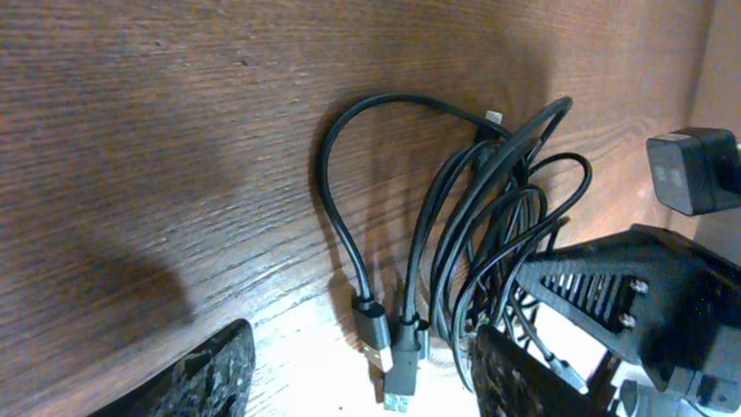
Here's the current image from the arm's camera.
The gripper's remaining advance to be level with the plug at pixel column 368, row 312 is 0.04 m.
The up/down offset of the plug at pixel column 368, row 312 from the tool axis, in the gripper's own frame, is 0.02 m down.
